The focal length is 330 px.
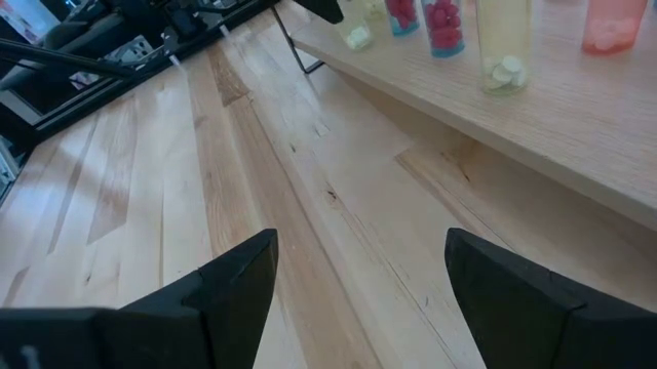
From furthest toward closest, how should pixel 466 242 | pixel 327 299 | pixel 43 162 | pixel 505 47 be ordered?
1. pixel 43 162
2. pixel 327 299
3. pixel 505 47
4. pixel 466 242

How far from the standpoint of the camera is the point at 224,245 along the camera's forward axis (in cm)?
25.7

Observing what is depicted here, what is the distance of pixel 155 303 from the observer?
0.060 metres

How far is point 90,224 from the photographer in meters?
0.355

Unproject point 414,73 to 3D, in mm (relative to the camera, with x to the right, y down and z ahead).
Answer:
(58, -79, 233)

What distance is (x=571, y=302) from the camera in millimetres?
60

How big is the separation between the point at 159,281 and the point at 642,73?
32.5 cm

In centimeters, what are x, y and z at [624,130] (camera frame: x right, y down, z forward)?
(12.5, -2.4, 14.1)

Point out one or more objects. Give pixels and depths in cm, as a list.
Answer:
- shelf (575, 114): 15.6 cm

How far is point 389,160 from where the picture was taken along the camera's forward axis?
0.823 feet

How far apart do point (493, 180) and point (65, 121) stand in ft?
2.423

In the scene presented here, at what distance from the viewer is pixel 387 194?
0.229 metres

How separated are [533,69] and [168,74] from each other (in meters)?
0.602

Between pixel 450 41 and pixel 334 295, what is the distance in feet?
0.586

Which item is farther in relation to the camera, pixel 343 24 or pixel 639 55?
pixel 343 24

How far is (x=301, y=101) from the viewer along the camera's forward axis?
1.176ft

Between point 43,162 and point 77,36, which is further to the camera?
point 77,36

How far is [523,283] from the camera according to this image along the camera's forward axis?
6.8cm
